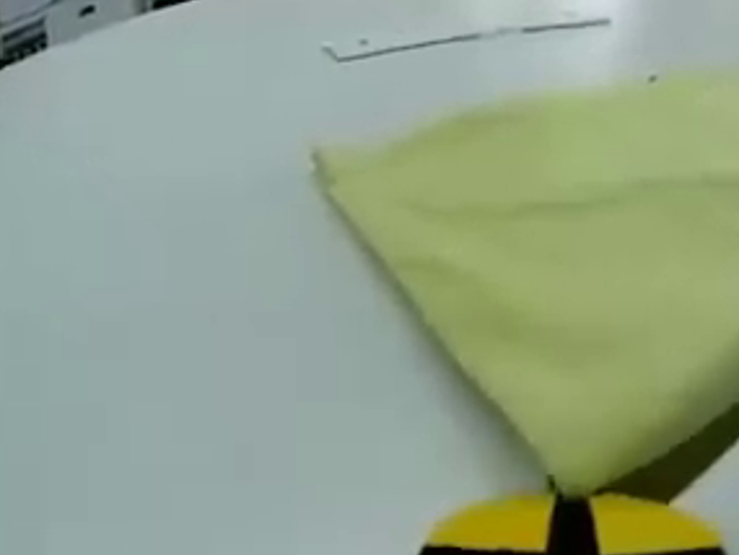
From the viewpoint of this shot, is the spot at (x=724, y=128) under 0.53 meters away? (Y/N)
Y.
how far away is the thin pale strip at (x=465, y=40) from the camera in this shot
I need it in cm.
45.5 centimeters.
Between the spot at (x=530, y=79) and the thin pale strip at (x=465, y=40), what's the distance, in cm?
12.2 centimeters.
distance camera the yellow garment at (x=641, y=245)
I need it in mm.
176 millimeters.
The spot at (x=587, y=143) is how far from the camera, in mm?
255 millimeters.
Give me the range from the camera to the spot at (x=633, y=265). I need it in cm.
16.8 centimeters.
